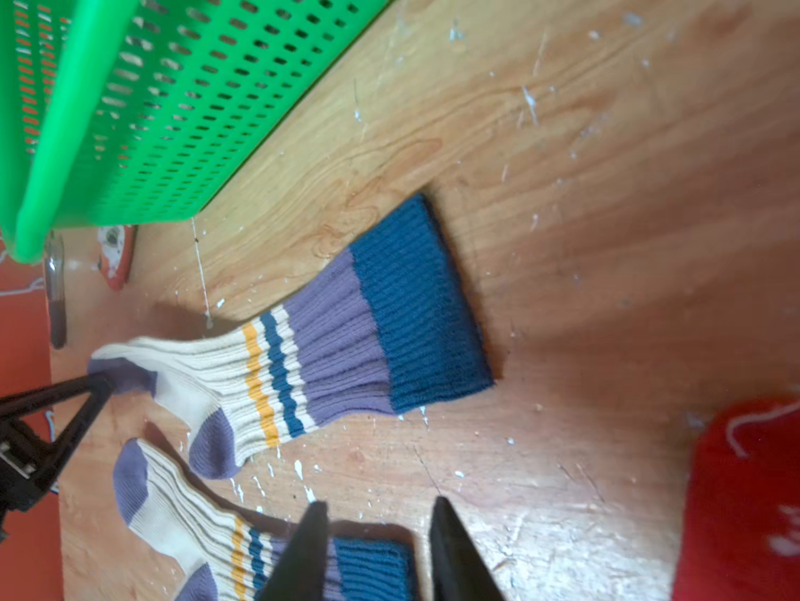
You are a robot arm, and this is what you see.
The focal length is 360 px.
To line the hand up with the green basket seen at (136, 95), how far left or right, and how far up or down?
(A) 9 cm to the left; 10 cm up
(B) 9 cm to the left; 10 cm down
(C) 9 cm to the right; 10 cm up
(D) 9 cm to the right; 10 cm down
(A) 9 cm to the left; 10 cm up
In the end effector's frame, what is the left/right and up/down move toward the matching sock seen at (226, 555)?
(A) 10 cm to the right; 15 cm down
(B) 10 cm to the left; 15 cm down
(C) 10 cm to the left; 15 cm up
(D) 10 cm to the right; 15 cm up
(B) 10 cm to the left; 15 cm down
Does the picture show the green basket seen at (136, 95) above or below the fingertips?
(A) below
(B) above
(B) above
